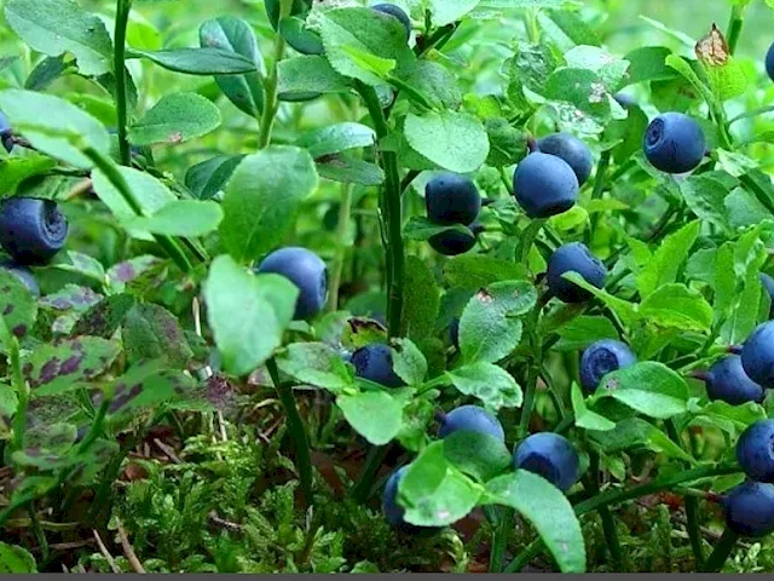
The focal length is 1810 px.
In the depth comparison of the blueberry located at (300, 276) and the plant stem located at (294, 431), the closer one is the blueberry.
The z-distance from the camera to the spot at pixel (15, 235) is twenty-two centimetres.
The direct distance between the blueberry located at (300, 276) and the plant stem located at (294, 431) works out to four centimetres.
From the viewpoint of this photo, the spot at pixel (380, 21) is twenty-one centimetres away.
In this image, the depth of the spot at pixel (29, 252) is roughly twenty-two centimetres.
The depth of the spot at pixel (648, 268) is twenty-two centimetres.
